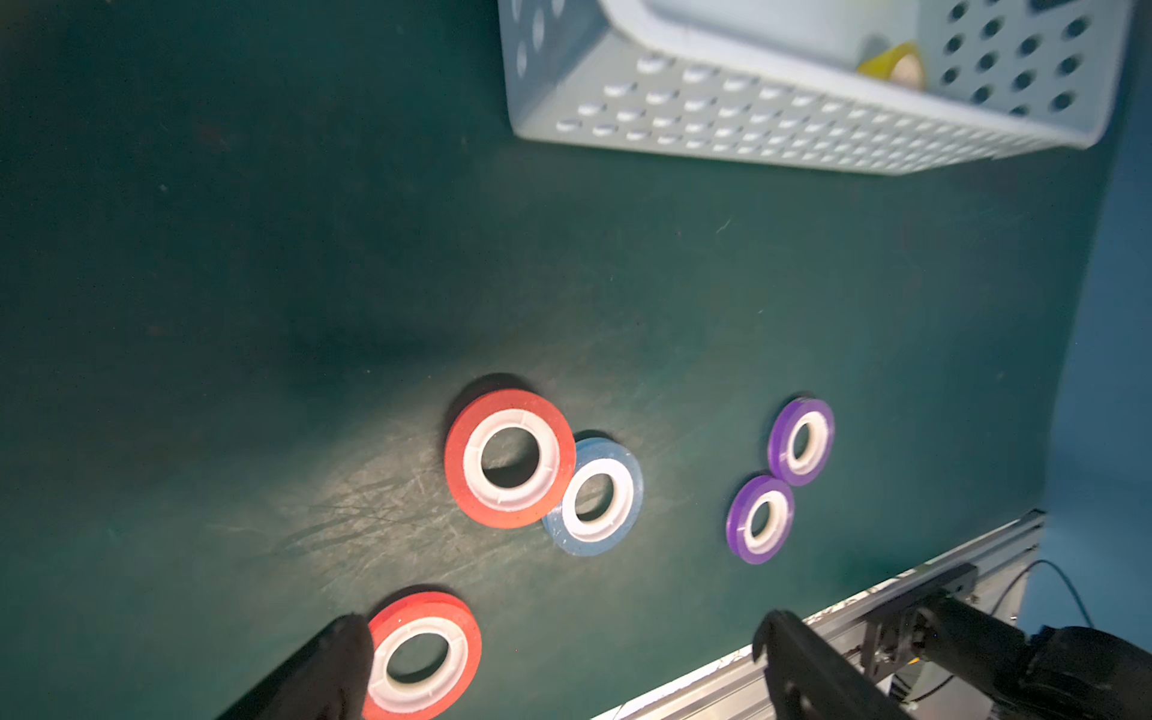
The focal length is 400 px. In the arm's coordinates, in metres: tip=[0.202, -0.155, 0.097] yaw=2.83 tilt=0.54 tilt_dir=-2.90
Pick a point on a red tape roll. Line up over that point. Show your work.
Red tape roll: pixel (494, 506)
Spot straight below the gripper: (482, 477)
Error right in the picture ≈ 0.003 m
Error up in the picture ≈ -0.010 m
Picture right, in the arm's axes = (cos(yaw), sin(yaw)) = (cos(2.83), sin(2.83)) = (-0.952, 0.307)
Picture up, in the arm's axes = (-sin(yaw), cos(yaw)) = (-0.307, -0.952)
Move = error right × picture right + error up × picture up = 0.003 × (-0.952, 0.307) + (-0.010) × (-0.307, -0.952) = (0.000, 0.010) m
Goal = tip + move = (0.202, -0.155) + (0.000, 0.010) = (0.202, -0.145) m
Length of the move = √(0.000² + 0.010²) = 0.010 m
Lined up before moving (within 0.02 m)? 0.010 < 0.02, so yes
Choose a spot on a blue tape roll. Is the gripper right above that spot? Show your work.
Blue tape roll: pixel (582, 538)
Spot straight below the gripper: (482, 477)
Error right in the picture ≈ 0.047 m
Error up in the picture ≈ -0.039 m
Picture right, in the arm's axes = (cos(yaw), sin(yaw)) = (cos(2.83), sin(2.83)) = (-0.952, 0.307)
Picture up, in the arm's axes = (-sin(yaw), cos(yaw)) = (-0.307, -0.952)
Move = error right × picture right + error up × picture up = 0.047 × (-0.952, 0.307) + (-0.039) × (-0.307, -0.952) = (-0.033, 0.052) m
Goal = tip + move = (0.202, -0.155) + (-0.033, 0.052) = (0.169, -0.103) m
Length of the move = √((-0.033)² + 0.052²) = 0.062 m
Lined up (within 0.02 m)? 0.062 ≥ 0.02, so no
